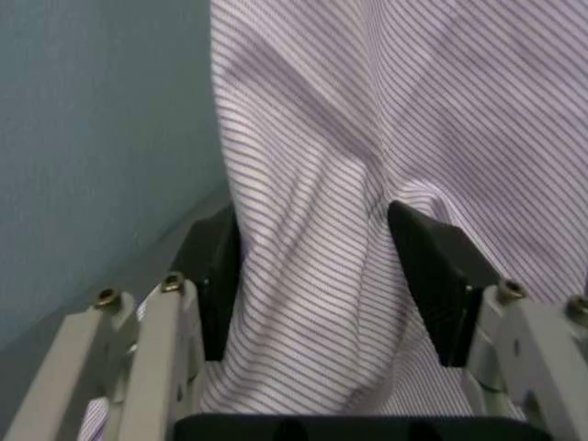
### Can you see whether the point at <153, 122> or the point at <55, 97> is farther from the camera? Answer in JSON.
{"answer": "point at <153, 122>"}

### Estimate the distance that separates the point at <107, 113> and the point at <33, 129>. Use centimetres. Roughly is fine. Answer in JSON.
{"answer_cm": 8}

### What's the distance from my viewpoint to the point at <59, 167>? Use centimetres. Roughly is fine. Answer in JSON.
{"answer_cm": 36}

### Would you say the point at <33, 129> or the point at <115, 141> is farther from the camera? Answer in JSON.
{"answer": "point at <115, 141>"}

### What's the camera depth reading for the point at <107, 113>? Use centimetres. Roughly is fine. Answer in JSON.
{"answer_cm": 40}

### Guess how far the point at <48, 89> is from the lens. Use centimetres. Roughly is fine. Answer in JSON.
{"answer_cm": 35}

